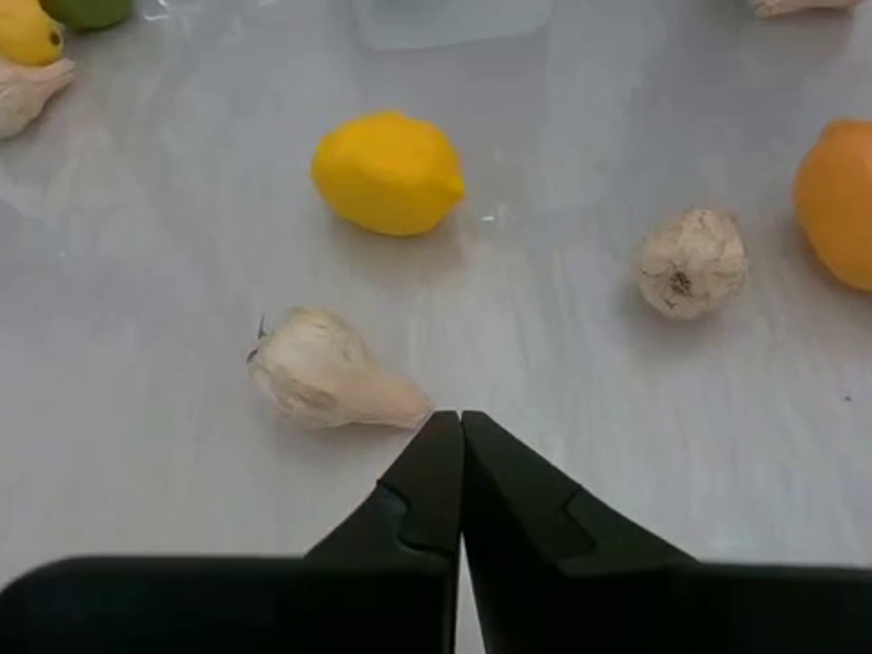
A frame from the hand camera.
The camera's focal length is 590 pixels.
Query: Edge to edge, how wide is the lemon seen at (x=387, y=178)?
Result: 6.6 cm
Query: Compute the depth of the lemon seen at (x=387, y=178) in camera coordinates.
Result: 23.9 cm
